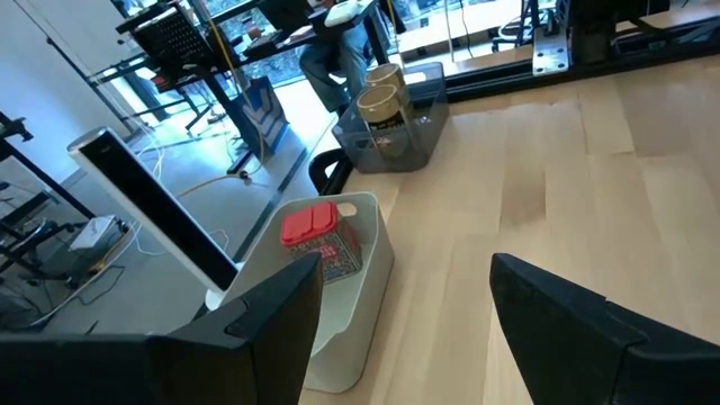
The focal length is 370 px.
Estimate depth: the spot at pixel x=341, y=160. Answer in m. 0.598
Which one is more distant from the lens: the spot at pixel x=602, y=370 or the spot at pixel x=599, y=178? spot at pixel x=599, y=178
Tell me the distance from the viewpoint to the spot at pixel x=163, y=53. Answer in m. 2.204
